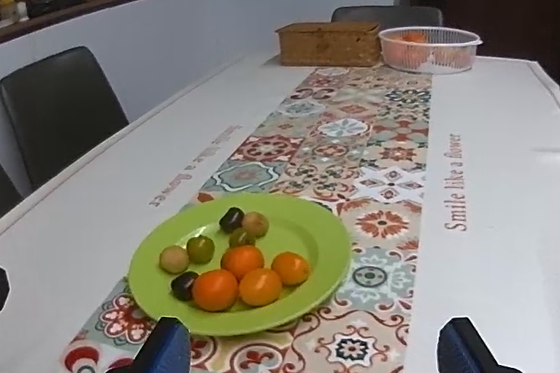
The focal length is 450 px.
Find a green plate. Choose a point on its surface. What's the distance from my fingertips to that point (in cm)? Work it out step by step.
Where the fingertips would meet: pixel (318, 325), depth: about 12.9 cm
Green plate: pixel (309, 230), depth: about 47.2 cm
Forward = object depth - fingertip depth = 47.2 - 12.9 = 34.3 cm
Right of the fingertips: about -0.7 cm
Down from the fingertips: about -0.6 cm
Total distance = sqrt(forward^2 + right^2 + down^2) = sqrt(34.3^2 + (-0.7)^2 + (-0.6)^2) = 34.3 cm
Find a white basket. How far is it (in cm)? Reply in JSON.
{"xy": [447, 49], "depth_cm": 98.6}
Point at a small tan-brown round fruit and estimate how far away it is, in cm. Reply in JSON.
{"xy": [175, 260], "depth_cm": 42.4}
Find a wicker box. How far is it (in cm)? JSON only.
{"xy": [305, 42], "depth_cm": 112.4}
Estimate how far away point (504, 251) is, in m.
0.436
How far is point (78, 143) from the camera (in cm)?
114.9
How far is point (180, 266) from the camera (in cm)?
42.6
